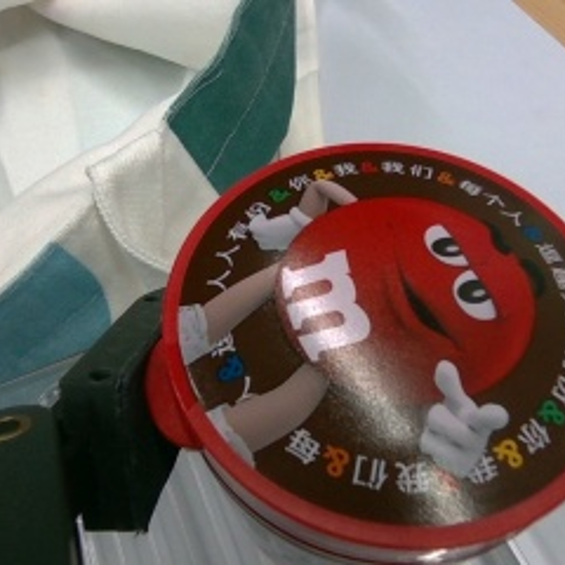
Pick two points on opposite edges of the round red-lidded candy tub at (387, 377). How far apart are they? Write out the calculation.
Real size ≈ 6.7 cm
Opposite edges: (221, 196), (554, 504)
Size in pixels = √((554 - 221)² + (504 - 196)²) = 454 px
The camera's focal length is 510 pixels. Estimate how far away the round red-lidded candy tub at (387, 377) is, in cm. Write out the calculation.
Distance = focal length × real size / size in pixels = 510 × 6.7 / 454 = 7.5 cm
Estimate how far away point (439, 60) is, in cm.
31.6
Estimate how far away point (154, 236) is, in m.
0.14
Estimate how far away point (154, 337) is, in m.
0.08
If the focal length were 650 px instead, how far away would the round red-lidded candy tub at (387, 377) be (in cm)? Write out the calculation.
Distance = focal length × real size / size in pixels = 650 × 6.7 / 454 = 9.6 cm
